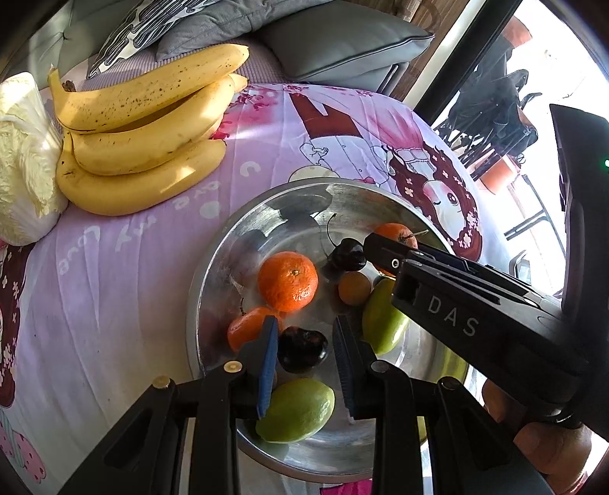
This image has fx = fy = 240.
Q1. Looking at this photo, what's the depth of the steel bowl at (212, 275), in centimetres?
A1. 14.0 cm

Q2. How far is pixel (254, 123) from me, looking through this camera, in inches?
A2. 9.9 in

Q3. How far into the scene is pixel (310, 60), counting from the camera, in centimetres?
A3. 31.7 cm

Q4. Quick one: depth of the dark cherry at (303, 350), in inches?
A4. 4.6 in

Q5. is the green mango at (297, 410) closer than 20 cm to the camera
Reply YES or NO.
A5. YES

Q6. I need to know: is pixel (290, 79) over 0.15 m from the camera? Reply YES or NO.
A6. YES

